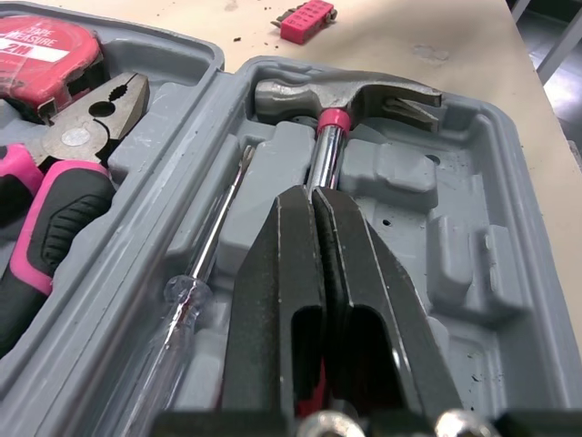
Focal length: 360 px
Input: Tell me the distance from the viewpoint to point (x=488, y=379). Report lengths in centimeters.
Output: Maybe 10.2 cm.
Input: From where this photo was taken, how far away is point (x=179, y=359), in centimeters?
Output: Roughly 9.0 cm from the viewpoint.
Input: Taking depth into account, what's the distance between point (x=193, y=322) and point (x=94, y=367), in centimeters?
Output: Around 2.6 cm.
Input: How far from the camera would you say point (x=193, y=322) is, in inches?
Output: 3.9 in or so.
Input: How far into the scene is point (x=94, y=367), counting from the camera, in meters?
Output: The depth is 0.078 m.
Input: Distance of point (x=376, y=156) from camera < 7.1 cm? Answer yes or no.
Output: no
